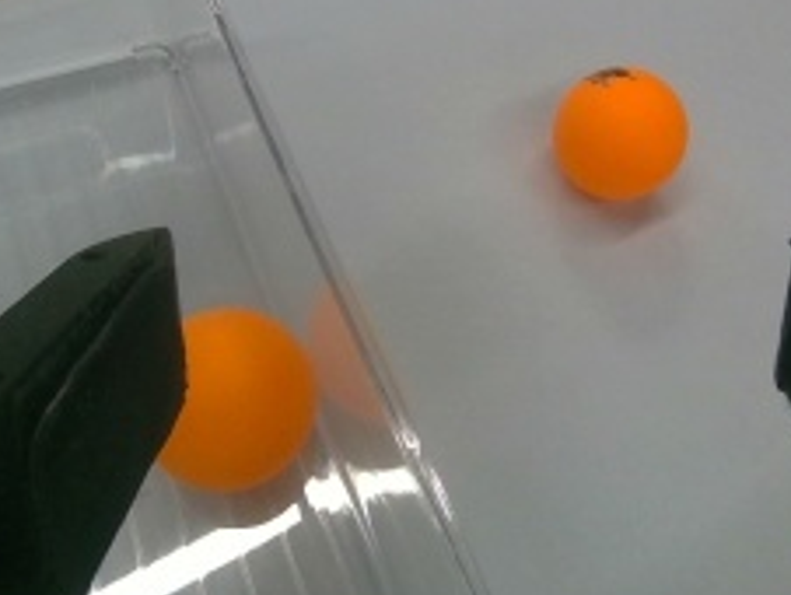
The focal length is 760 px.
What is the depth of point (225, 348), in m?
0.16
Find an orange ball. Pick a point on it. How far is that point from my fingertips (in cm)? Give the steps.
Where the fingertips would meet: pixel (471, 271), depth ≈ 11.4 cm
Orange ball: pixel (236, 393), depth ≈ 16.0 cm
Forward = object depth - fingertip depth = 16.0 - 11.4 = 4.6 cm
Right of the fingertips ≈ -4.6 cm
Down from the fingertips ≈ 2.9 cm
Total distance = √(forward² + right² + down²) = √(4.6² + (-4.6)² + 2.9²) = 7.1 cm
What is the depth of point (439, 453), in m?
0.20
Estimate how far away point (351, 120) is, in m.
0.25
